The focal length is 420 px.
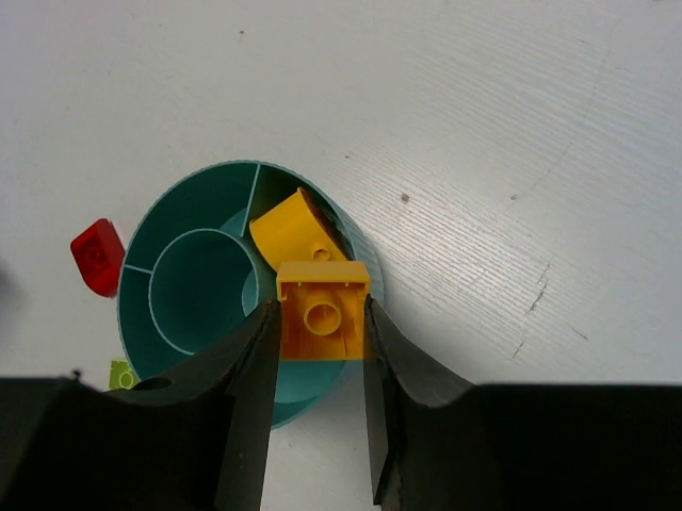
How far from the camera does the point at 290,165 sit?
1.077 feet

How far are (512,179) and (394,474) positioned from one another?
0.247 meters

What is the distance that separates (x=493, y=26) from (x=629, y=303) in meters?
0.210

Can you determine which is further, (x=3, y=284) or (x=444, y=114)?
(x=3, y=284)

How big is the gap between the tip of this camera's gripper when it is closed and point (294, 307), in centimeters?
1.1

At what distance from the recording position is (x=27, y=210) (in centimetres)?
40.4

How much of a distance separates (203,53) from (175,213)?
0.187 metres

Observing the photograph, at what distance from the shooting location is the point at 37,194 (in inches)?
15.82

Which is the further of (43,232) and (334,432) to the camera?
(43,232)

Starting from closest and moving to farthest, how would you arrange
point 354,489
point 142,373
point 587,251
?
point 142,373
point 587,251
point 354,489

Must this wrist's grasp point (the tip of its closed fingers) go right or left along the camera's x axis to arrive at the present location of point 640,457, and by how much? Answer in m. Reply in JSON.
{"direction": "right", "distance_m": 0.028}

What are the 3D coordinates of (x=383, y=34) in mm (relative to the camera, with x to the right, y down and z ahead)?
(32, -175, 319)

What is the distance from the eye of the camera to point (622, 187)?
0.262 metres

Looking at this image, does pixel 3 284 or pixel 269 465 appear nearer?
pixel 269 465

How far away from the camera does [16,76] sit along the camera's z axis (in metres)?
0.429

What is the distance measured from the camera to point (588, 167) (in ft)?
0.881

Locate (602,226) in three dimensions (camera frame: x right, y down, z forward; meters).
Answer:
(0.166, -0.023, 0.263)

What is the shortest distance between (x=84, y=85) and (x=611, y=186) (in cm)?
46.0

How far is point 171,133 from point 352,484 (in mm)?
320

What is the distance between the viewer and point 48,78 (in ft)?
1.363

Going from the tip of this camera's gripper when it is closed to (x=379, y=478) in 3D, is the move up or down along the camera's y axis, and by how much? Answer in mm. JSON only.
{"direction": "down", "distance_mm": 36}

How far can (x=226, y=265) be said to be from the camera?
0.263 metres

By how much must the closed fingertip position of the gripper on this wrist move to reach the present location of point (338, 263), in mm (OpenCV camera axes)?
(5, -16, 9)

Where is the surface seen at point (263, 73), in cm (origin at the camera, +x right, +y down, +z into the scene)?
(-6.5, -15.6, 34.5)

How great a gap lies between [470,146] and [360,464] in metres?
0.234

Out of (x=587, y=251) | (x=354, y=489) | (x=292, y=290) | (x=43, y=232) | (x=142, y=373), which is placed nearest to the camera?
(x=292, y=290)

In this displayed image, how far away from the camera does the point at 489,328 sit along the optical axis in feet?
0.900
